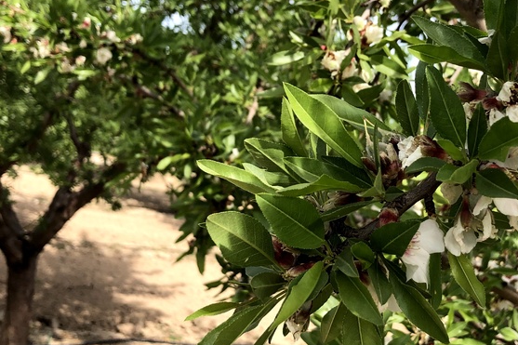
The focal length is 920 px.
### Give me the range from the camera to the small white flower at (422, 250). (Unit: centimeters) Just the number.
44.5

